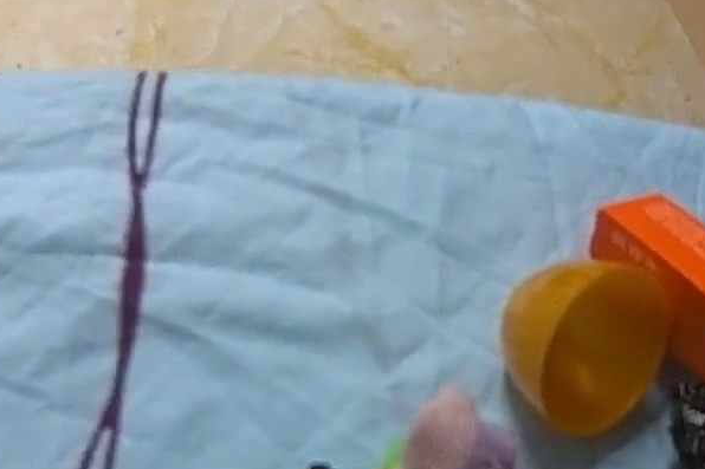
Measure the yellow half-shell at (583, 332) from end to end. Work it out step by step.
True size ≈ 4.2 cm
Opposite edges: (574, 437), (591, 258)
Apparent size = sqrt((591 - 574)^2 + (437 - 258)^2) = 180 px
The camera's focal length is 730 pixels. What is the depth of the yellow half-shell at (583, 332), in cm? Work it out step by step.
Depth = focal length * true size / apparent size = 730 * 4.2 / 180 = 17.0 cm
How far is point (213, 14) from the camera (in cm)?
130.4
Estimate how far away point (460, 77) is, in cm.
132.3
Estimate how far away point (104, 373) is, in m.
0.167
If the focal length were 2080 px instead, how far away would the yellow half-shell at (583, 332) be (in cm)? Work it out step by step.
Depth = focal length * true size / apparent size = 2080 * 4.2 / 180 = 48.5 cm
